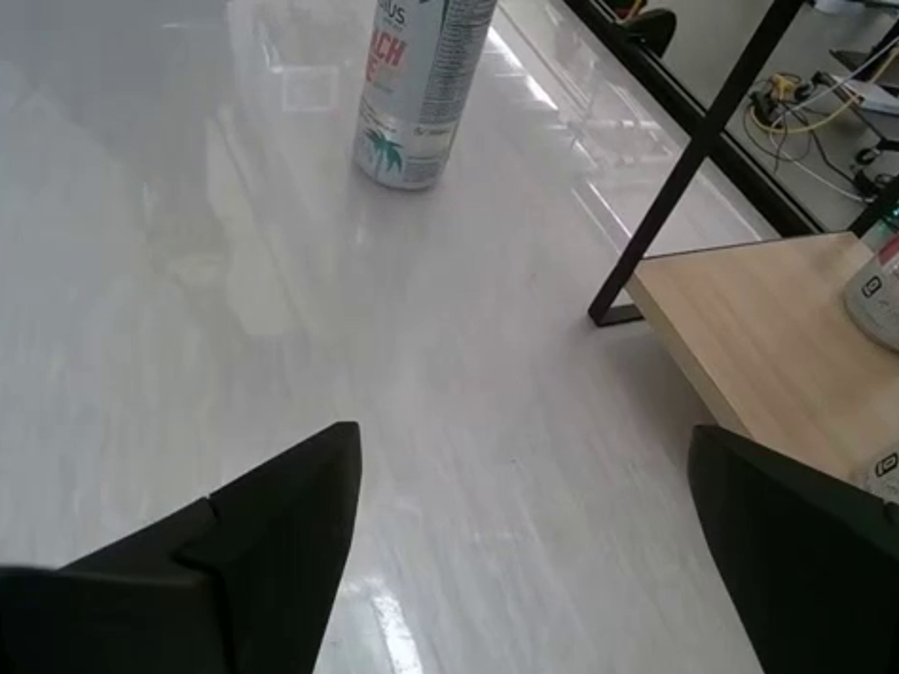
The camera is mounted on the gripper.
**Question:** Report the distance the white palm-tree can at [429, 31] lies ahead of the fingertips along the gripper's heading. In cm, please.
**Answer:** 24.3 centimetres

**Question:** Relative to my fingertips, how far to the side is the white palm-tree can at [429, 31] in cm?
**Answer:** left: 3.1 centimetres

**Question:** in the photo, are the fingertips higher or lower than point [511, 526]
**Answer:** higher

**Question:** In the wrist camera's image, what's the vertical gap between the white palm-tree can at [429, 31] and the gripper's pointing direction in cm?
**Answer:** up: 9.4 centimetres

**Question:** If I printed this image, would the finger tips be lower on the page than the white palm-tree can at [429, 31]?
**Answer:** yes

